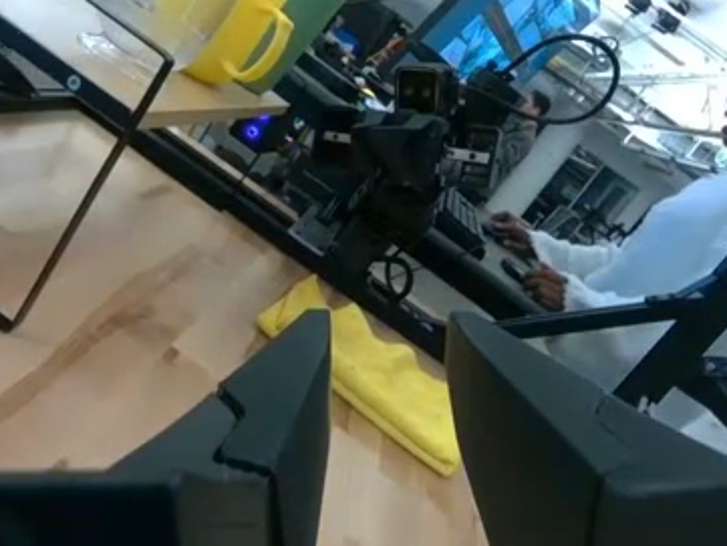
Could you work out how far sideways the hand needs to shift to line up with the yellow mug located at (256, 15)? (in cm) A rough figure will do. Should be 7 cm to the left.
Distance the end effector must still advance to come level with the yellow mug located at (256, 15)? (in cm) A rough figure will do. 42 cm from the fingertips.
